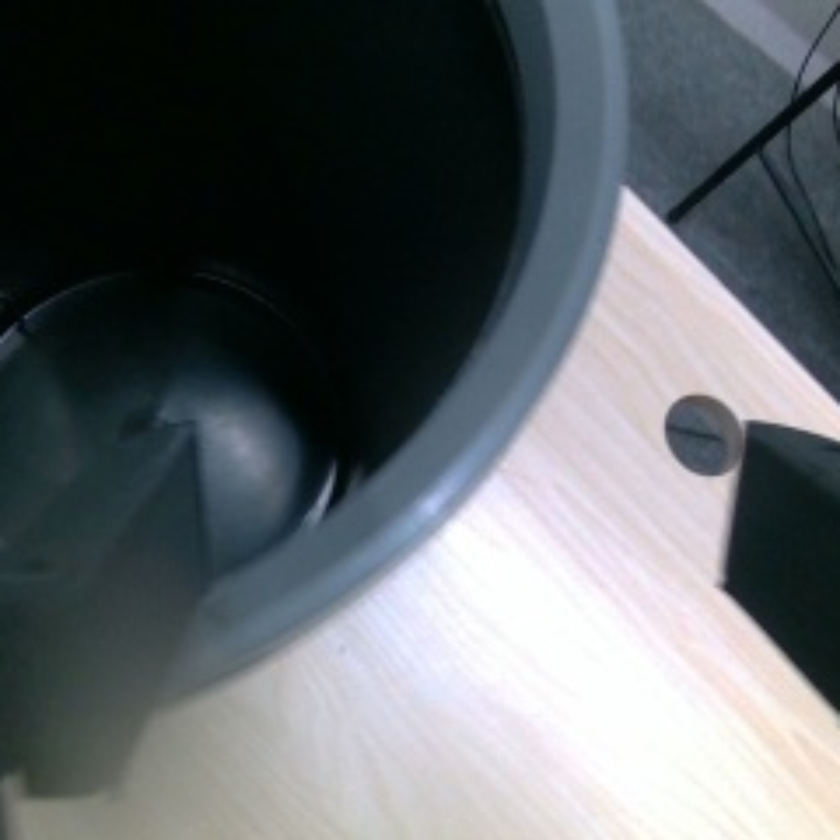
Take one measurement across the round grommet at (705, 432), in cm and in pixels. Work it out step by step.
Real span ≈ 4.8 cm
Opposite edges: (705, 397), (705, 474)
Span in pixels = 474 - 397 = 77 px
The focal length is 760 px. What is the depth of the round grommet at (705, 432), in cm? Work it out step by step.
Depth = focal length × real span / span in pixels = 760 × 4.8 / 77 = 47.4 cm
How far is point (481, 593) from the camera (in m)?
0.392
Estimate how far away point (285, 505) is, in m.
0.365
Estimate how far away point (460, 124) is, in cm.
20.8
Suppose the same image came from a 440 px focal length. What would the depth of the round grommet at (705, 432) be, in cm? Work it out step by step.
Depth = focal length × real span / span in pixels = 440 × 4.8 / 77 = 27.4 cm
